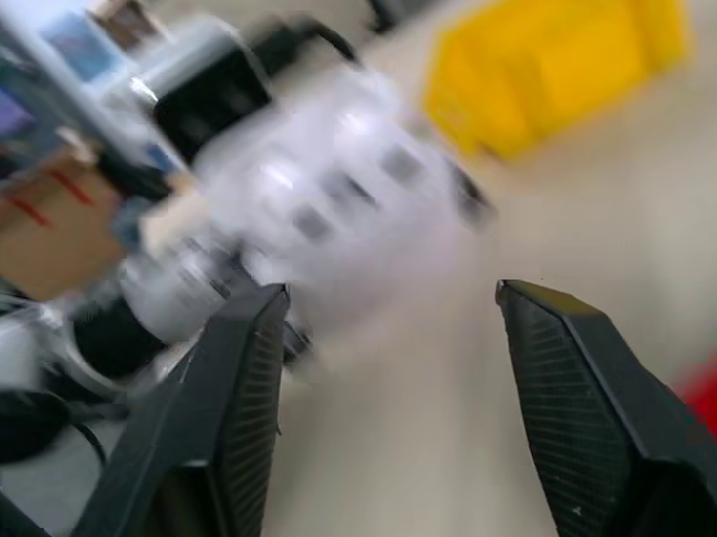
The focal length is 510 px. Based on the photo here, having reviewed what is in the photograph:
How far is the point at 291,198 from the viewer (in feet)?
0.396

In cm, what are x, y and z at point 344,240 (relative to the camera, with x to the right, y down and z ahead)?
(-0.3, -0.7, 12.4)

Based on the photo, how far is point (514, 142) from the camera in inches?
14.41

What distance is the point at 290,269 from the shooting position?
12.5cm

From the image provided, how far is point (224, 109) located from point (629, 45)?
11.75 inches

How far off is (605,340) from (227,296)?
23.3cm

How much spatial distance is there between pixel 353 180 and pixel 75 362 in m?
0.236

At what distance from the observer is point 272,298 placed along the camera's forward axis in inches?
4.11

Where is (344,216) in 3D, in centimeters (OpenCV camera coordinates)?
(-0.3, -1.2, 12.3)

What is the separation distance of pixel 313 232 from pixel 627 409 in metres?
0.079

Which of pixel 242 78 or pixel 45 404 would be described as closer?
pixel 242 78

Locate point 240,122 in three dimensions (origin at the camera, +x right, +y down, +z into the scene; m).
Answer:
(-0.045, -0.056, 0.193)

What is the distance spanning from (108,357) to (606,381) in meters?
0.284

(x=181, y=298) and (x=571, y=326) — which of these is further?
(x=181, y=298)

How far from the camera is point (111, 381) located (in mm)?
295

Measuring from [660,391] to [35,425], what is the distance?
32.0 centimetres

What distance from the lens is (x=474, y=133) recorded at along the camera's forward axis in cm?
36.9

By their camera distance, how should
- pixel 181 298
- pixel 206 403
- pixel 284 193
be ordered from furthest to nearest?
pixel 181 298, pixel 284 193, pixel 206 403

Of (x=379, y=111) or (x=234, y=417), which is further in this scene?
(x=379, y=111)

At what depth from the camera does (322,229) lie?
4.81 inches

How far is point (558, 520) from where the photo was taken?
0.077 m

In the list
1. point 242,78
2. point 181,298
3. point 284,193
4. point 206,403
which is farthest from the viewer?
point 181,298

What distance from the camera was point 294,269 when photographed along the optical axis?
125 mm
